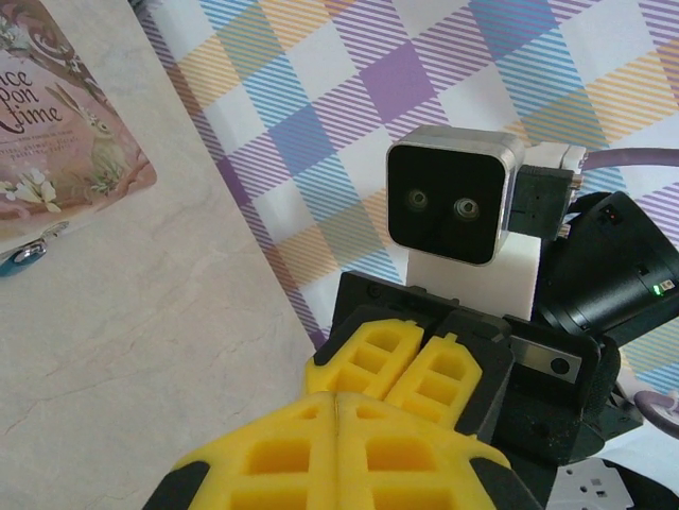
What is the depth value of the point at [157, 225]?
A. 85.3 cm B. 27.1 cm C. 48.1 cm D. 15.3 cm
C
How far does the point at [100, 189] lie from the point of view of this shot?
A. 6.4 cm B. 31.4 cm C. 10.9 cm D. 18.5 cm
B
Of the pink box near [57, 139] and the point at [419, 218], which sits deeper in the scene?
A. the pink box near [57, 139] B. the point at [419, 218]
A
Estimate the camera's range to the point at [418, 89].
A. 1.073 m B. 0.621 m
B
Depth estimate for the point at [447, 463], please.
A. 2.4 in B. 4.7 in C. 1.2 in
A
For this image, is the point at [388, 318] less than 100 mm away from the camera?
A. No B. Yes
A
